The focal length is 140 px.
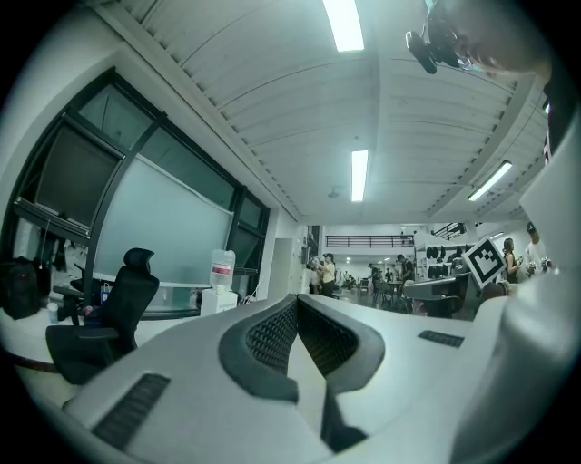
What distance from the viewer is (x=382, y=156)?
165.5 centimetres

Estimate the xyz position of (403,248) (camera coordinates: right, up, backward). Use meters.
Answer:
(3.977, -0.661, -4.101)

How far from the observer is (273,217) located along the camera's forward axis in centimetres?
307.8

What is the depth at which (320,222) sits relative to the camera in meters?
3.899

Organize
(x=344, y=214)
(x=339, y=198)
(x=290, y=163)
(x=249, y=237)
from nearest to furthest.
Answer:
(x=290, y=163) → (x=249, y=237) → (x=339, y=198) → (x=344, y=214)

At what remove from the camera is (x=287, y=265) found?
8.522ft

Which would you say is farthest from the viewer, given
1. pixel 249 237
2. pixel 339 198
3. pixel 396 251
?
pixel 396 251

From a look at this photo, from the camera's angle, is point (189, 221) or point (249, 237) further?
point (249, 237)

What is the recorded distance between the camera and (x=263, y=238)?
2939mm

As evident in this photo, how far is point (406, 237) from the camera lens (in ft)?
13.755

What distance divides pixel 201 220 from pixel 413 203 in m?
4.170

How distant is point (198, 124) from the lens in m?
1.175

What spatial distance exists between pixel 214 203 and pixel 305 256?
2299mm

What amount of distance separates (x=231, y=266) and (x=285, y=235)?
6.577 ft

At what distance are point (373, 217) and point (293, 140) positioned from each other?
9.305 ft

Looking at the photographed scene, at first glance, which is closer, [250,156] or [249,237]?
[250,156]

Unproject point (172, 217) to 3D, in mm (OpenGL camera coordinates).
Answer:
(-1397, 155, -1300)

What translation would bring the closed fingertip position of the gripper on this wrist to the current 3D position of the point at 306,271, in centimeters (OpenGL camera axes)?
(35.8, -99.7, -329.2)

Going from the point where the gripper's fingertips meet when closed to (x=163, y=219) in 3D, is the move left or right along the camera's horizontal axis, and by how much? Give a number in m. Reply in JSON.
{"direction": "left", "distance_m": 1.443}

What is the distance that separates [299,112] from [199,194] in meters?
1.617

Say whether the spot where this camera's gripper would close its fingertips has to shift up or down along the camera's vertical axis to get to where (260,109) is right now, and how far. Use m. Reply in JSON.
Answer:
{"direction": "up", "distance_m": 1.478}

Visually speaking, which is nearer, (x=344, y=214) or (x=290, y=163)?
(x=290, y=163)

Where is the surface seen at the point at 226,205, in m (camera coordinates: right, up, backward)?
(-1.115, 0.429, -2.191)

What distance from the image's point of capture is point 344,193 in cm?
275.0

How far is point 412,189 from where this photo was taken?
215.6 centimetres

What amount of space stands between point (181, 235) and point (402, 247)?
5977 millimetres

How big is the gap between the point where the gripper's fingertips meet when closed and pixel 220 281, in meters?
1.526
